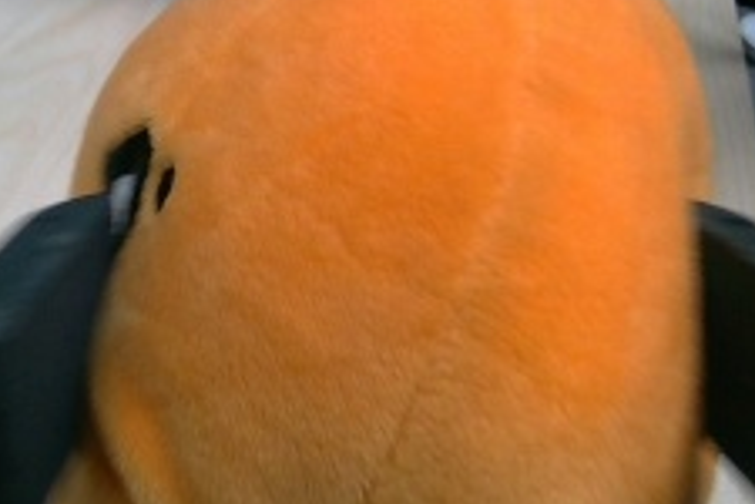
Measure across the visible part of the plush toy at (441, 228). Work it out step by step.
True size ≈ 6.4 cm
Edge pixels: (132, 228), (692, 228)
Size in pixels = 692 - 132 = 560 px
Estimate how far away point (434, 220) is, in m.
0.071
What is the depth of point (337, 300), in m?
0.070
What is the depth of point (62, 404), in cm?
7.4
